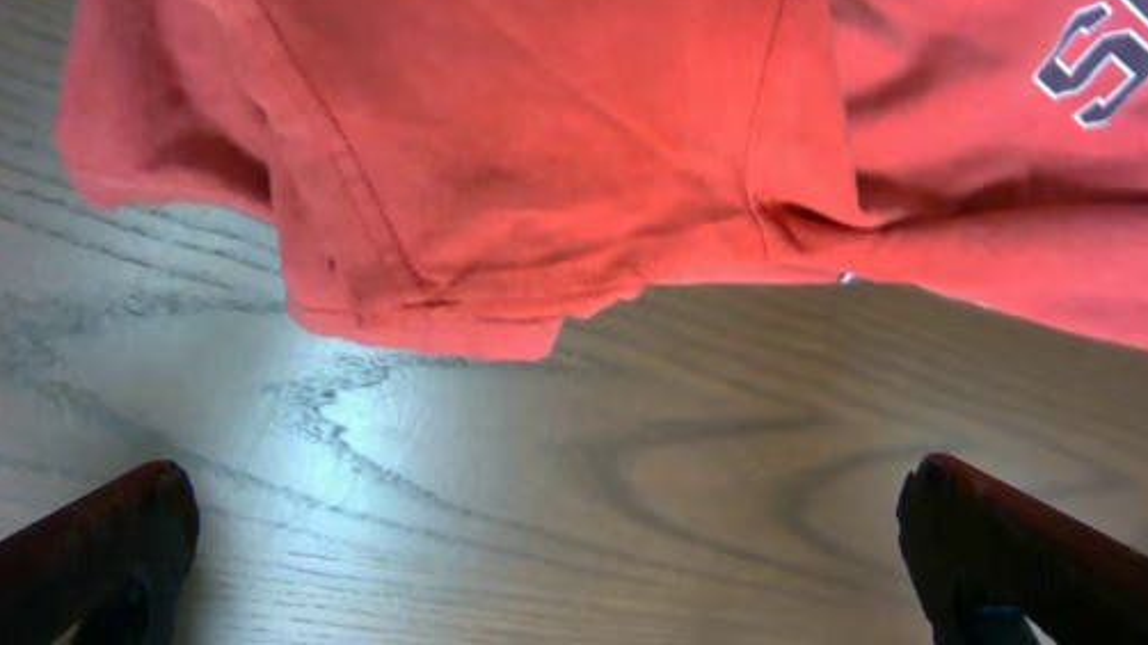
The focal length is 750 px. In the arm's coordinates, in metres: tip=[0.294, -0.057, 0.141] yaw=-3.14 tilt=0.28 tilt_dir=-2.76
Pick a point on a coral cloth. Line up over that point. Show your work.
Coral cloth: pixel (577, 62)
Where the gripper would land: (434, 206)
Error right in the image ≈ 0.038 m
Error up in the image ≈ 0.039 m
Image right, in the arm's axes = (cos(yaw), sin(yaw)) = (cos(-3.14), sin(-3.14)) = (-1.000, -0.002)
Image up, in the arm's axes = (-sin(yaw), cos(yaw)) = (0.002, -1.000)
Move = error right × image right + error up × image up = 0.038 × (-1.000, -0.002) + 0.039 × (0.002, -1.000) = (-0.038, -0.039) m
Goal = tip + move = (0.294, -0.057) + (-0.038, -0.039) = (0.256, -0.096) m
Distance to move = √((-0.038)² + (-0.039)²) = 0.054 m
Already lined up (within 0.02 m)? 0.054 ≥ 0.02, so no
